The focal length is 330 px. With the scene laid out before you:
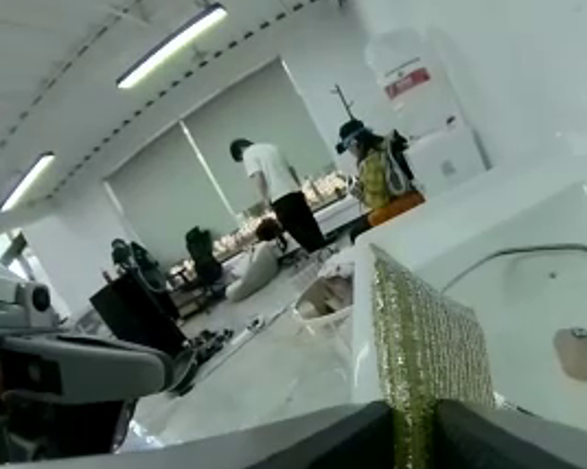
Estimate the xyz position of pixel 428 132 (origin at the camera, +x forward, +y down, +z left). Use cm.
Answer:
(132.8, -45.5, -56.2)

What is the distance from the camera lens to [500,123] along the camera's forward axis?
911mm

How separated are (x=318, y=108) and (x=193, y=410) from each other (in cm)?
347.3

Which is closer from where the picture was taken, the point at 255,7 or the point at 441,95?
the point at 441,95

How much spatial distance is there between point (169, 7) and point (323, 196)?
2.75m

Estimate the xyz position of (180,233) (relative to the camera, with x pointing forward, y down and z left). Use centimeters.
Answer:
(516.2, -1.9, 168.0)

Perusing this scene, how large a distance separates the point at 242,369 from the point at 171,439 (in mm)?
699

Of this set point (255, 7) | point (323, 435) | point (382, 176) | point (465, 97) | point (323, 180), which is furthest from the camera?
point (323, 180)

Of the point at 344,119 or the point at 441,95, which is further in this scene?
the point at 344,119

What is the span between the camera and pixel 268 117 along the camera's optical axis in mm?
4353

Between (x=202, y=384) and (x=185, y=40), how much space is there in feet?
9.28

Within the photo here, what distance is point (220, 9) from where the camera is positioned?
2.58m

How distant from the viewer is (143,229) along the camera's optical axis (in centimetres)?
528.2

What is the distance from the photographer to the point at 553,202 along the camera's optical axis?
14.55 inches

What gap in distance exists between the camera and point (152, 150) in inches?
191.77

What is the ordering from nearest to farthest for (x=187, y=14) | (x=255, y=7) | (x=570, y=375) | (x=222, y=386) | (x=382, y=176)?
(x=570, y=375), (x=382, y=176), (x=222, y=386), (x=187, y=14), (x=255, y=7)

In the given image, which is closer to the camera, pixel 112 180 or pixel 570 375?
pixel 570 375

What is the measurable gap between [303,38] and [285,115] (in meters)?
0.98

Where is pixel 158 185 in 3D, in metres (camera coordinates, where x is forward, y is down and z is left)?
(5.013, -0.701, 1.973)

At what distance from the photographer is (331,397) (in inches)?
62.72

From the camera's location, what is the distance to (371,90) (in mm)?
3836

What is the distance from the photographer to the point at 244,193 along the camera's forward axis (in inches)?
186.54

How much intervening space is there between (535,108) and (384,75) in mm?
784
